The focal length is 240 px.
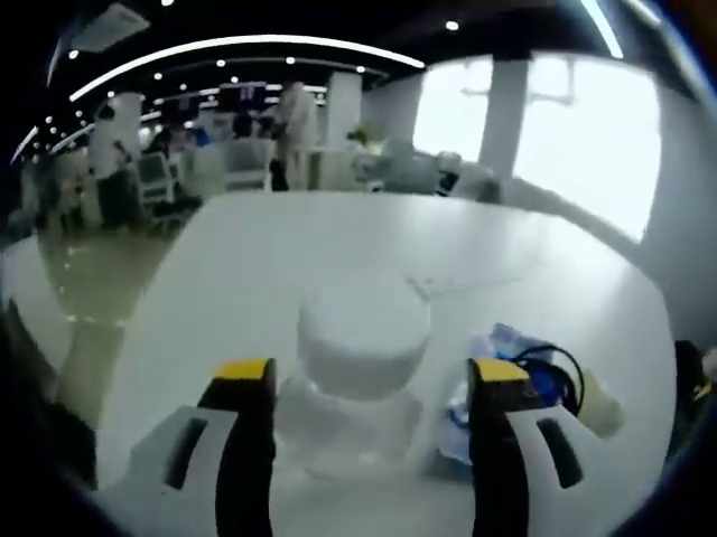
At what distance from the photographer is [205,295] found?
0.277 m

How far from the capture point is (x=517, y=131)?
2083 millimetres

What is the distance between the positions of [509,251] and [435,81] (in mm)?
4292

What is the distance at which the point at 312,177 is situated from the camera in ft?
8.660

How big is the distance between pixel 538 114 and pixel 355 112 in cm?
403.4

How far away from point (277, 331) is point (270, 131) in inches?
92.93

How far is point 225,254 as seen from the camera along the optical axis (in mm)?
376

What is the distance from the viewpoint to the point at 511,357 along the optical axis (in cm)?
23.4

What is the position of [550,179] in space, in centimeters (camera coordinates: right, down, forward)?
(195.1, -90.2, 187.3)

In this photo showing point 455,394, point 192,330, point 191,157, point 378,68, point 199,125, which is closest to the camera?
point 455,394

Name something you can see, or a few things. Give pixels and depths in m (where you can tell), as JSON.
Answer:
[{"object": "black cable", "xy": [556, 370]}, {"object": "white table", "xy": [291, 246], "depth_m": 0.434}, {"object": "paper cup", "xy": [601, 408]}, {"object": "blue cloth", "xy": [504, 358]}, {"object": "white lid", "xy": [361, 336]}]

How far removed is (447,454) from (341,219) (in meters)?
0.543

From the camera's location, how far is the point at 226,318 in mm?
253

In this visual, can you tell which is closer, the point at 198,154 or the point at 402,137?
the point at 198,154

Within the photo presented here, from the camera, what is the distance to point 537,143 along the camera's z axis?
1.908 meters

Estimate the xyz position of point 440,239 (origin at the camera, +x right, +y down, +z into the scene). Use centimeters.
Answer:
(17.9, -5.9, 56.8)

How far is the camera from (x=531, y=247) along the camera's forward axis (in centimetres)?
65.4

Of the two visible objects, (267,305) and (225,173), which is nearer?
(267,305)
